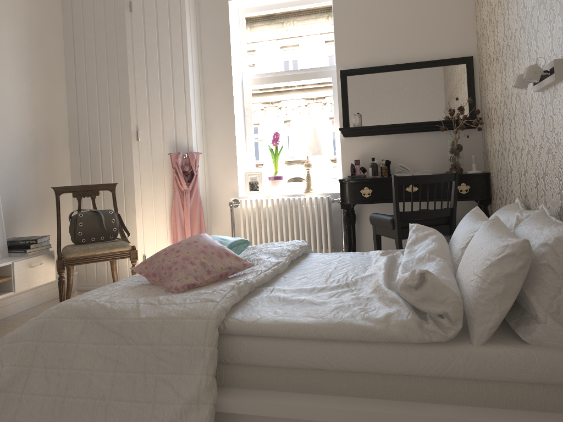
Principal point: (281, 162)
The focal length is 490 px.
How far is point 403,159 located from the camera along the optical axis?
400 centimetres

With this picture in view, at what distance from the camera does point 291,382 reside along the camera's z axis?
1455 millimetres

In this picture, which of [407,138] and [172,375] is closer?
[172,375]

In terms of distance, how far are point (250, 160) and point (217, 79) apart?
81 centimetres

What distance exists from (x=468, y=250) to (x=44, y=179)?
10.9 ft

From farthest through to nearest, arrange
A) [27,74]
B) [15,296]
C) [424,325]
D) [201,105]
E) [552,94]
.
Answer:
[201,105] > [27,74] > [15,296] > [552,94] > [424,325]

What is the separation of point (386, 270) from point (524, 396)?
661 mm

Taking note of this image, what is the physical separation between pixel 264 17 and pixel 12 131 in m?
2.39

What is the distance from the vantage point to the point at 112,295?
1.81m

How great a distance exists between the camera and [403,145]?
4.00 m

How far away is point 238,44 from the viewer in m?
4.59

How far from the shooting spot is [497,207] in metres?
3.25

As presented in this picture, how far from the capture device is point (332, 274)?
207 centimetres

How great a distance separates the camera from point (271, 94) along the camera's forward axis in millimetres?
4567

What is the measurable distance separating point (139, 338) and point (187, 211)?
2.58 meters

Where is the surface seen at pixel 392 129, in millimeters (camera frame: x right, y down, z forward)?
(908, -264, 3975)

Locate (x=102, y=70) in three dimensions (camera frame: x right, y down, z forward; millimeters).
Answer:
(-1485, -765, 4026)

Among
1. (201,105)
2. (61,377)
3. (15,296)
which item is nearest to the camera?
(61,377)

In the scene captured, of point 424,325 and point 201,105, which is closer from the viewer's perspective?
point 424,325

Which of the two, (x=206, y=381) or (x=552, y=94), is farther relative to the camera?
(x=552, y=94)

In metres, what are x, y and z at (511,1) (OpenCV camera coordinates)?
(1.15, -0.81, 2.43)

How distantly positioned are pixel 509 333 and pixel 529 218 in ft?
1.48

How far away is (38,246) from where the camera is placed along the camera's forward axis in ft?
10.9
